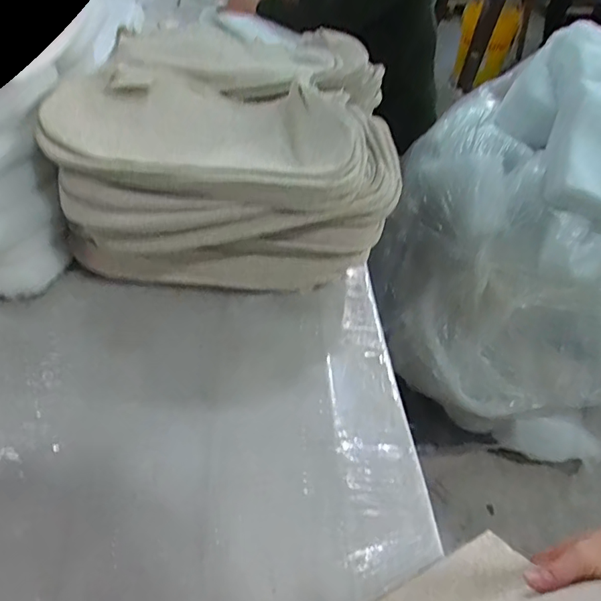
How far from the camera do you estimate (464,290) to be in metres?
1.255

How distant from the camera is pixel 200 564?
55.8 centimetres

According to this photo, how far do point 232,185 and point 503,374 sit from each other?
896mm

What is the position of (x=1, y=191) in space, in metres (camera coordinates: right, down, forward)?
(-0.401, -0.147, 0.681)

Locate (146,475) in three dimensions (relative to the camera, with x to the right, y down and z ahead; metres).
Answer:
(-0.189, 0.214, 0.621)

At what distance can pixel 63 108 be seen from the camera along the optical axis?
0.707 m

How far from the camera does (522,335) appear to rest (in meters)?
1.222

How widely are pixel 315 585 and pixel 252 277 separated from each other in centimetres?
44.2

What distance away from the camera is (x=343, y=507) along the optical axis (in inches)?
24.11

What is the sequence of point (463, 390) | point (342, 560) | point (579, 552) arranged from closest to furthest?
point (579, 552)
point (342, 560)
point (463, 390)

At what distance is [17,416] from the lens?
646 mm

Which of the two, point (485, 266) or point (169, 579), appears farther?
point (485, 266)

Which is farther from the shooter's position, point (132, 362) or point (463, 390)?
point (463, 390)

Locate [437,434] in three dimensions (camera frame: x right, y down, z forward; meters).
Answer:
(0.396, 0.386, 1.465)

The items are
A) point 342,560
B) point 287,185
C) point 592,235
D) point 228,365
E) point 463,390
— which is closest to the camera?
point 342,560

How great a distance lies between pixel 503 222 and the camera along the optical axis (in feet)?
3.923

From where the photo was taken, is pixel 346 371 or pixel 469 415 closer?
pixel 346 371

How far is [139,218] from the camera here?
2.299 ft

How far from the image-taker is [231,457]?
0.641 m

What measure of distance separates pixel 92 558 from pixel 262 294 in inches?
16.88

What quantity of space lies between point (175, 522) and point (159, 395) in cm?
17.1

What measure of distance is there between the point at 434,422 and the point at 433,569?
917mm

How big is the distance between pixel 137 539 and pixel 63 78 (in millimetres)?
635
